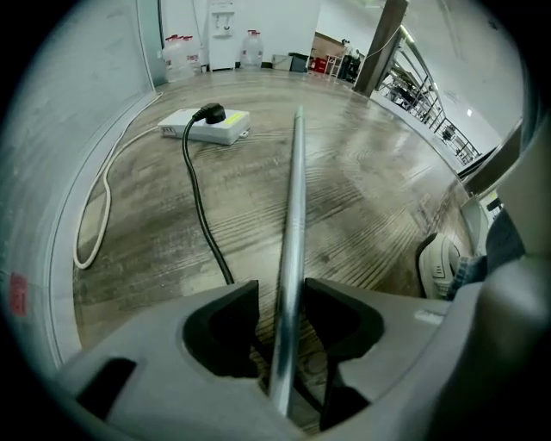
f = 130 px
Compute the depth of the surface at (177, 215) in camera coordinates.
Close to 13.1 centimetres.
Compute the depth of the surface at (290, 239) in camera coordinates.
Close to 12.1 centimetres.
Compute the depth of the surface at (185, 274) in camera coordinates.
Close to 10.5 centimetres.
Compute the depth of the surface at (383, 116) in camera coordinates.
Close to 59.2 centimetres.
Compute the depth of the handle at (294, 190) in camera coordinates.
Close to 14.4 centimetres.
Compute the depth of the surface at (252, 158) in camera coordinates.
Close to 18.6 centimetres.
